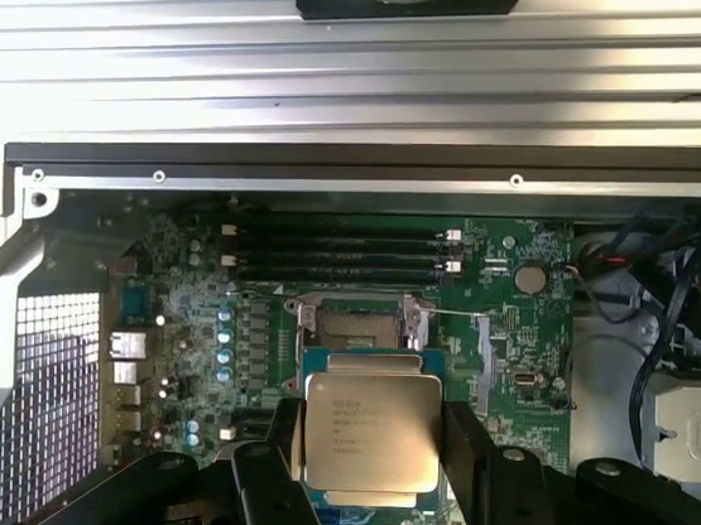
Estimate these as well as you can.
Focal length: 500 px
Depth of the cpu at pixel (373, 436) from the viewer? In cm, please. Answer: 13.7 cm
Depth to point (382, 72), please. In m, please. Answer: 0.367 m
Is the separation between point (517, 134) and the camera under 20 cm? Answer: no
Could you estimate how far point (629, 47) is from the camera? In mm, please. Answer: 363 mm
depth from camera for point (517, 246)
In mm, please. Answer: 344 mm
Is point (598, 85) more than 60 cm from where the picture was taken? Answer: no
